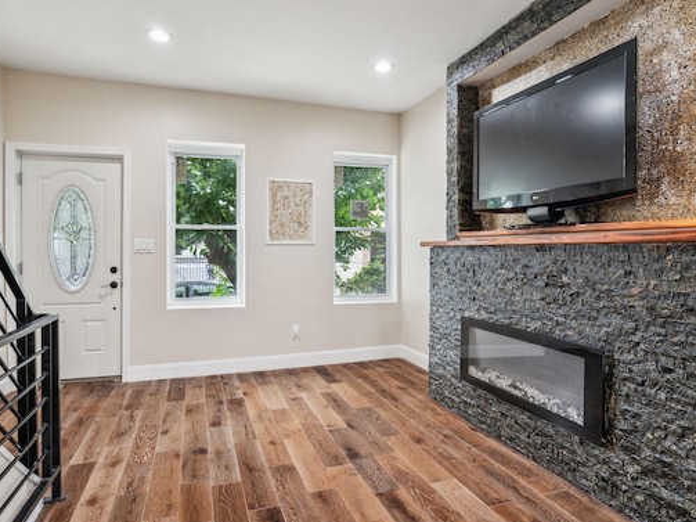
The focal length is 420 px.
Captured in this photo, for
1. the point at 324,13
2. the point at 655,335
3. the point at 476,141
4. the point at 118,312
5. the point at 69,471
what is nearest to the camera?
the point at 655,335

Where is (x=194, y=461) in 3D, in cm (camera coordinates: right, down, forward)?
(-85, 110, 229)

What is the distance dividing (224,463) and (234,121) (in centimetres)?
293

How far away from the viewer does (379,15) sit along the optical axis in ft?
8.62

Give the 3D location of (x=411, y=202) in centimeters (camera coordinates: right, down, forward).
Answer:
(64, -59, 431)

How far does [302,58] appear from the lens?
3.17 metres

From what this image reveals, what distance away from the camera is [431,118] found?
156 inches

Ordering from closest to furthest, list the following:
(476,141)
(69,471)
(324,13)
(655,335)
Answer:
(655,335), (69,471), (324,13), (476,141)

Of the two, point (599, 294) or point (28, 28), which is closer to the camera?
point (599, 294)

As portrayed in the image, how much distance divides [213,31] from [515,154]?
6.96ft

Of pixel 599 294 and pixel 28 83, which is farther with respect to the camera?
pixel 28 83

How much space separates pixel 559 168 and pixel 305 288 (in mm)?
2534

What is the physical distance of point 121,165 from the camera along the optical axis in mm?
3578

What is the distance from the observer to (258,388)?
3505 millimetres

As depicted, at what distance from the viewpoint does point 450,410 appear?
3100 millimetres

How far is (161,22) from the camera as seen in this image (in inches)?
102

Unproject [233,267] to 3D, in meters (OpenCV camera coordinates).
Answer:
(-1.13, 0.06, 4.05)

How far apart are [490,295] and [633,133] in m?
1.17

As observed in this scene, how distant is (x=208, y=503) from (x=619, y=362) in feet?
6.45

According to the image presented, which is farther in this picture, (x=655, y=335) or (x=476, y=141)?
(x=476, y=141)

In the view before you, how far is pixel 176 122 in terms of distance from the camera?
3.69 metres

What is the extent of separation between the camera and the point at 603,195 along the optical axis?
2142mm

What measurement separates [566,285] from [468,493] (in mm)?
1132
